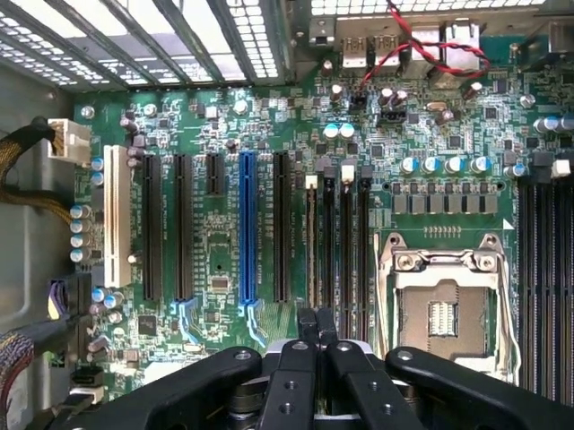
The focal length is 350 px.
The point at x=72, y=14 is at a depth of 0.141 metres.
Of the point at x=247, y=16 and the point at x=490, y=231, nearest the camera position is the point at x=247, y=16.
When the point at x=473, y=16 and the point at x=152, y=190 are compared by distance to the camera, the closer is the point at x=473, y=16.
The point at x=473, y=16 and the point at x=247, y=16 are 0.118 metres apart.
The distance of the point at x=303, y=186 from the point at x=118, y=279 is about 0.124 metres.
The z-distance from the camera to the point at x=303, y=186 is 0.215 metres.
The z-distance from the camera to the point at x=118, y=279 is 0.210 metres.
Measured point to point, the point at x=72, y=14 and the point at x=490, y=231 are 0.236 metres apart.
